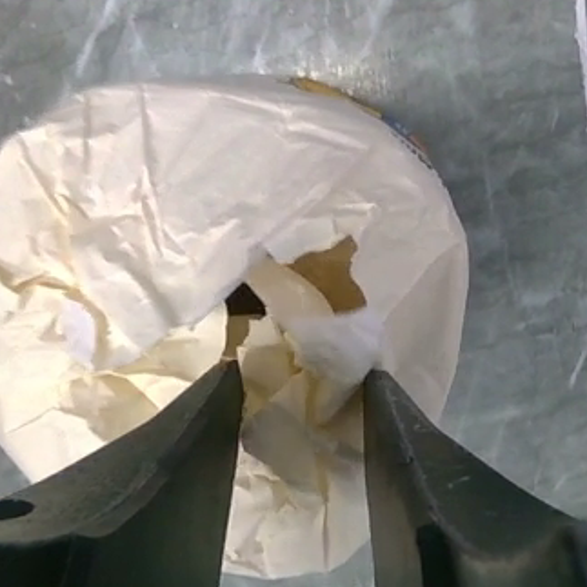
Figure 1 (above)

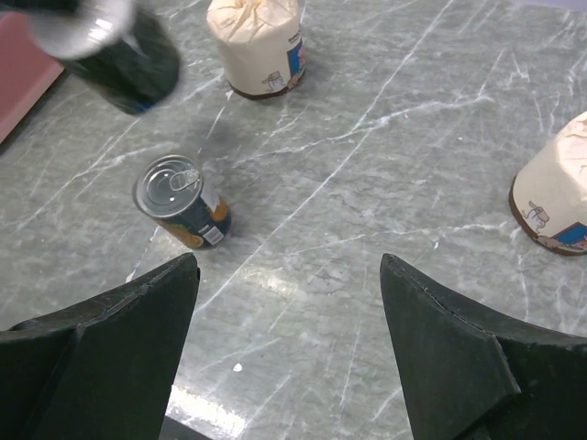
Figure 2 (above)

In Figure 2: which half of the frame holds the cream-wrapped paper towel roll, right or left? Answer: right
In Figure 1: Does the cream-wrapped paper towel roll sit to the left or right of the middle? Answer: left
